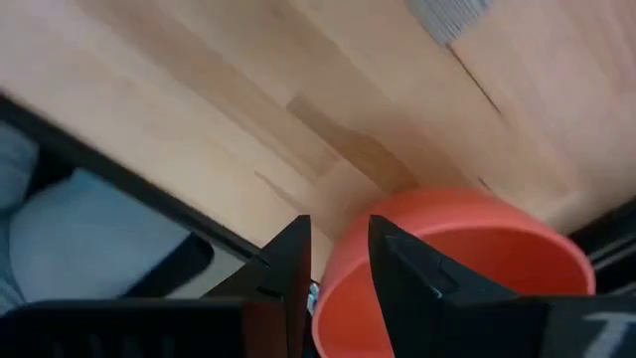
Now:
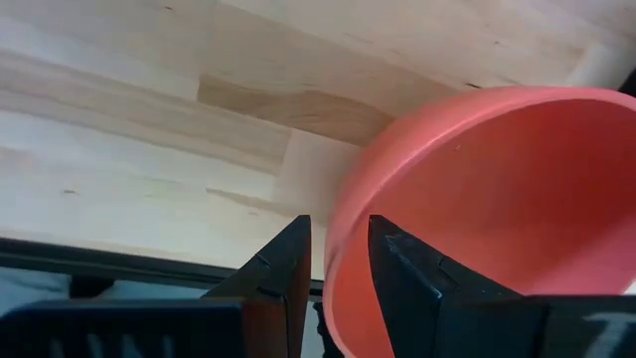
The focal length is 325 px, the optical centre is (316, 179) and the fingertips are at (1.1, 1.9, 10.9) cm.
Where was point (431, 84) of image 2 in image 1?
[454, 169]
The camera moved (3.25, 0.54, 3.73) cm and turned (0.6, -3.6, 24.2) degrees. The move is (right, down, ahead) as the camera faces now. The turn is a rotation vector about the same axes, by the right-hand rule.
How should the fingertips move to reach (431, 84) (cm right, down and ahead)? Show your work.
Match in image 1: (454, 169)
Lens distortion: small
Without the rotation = (454, 169) rotated by (-0.6, 3.6, -24.2) degrees = (462, 111)
Shift in x = 462 - 431 = 31 px
Pixels from centre = 462 - 316 = 146 px
Depth = (focal length * move right - pixels from centre * move ahead) / shift = (325 * 3.25 - 146 * 3.73) / 31 = (1056.25 - 544.58) / 31 = 511.67 / 31 = 16.5 cm
Right of the camera = (x - centre x) * depth / focal length = (431 - 316) * 16.5 / 325 = 5.8 cm
Down from the camera = (y - centre y) * depth / focal length = (84 - 179) * 16.5 / 325 = -4.8 cm
Offset = (right, down, depth) - fingertips = (5.8, -4.8, 16.5) - (1.1, 1.9, 10.9) = (4.7, -6.7, 5.6) cm
Between the fingers? no
